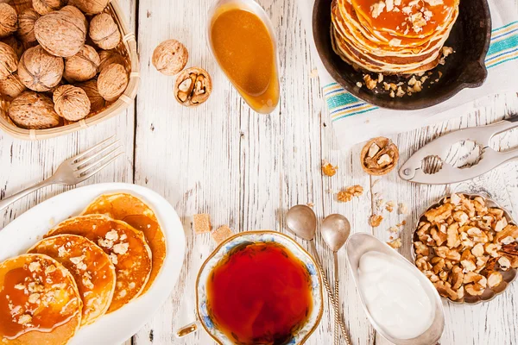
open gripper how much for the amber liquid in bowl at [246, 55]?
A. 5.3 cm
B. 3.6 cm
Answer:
A
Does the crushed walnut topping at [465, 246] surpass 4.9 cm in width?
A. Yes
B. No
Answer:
A
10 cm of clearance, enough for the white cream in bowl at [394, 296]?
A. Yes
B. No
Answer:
A
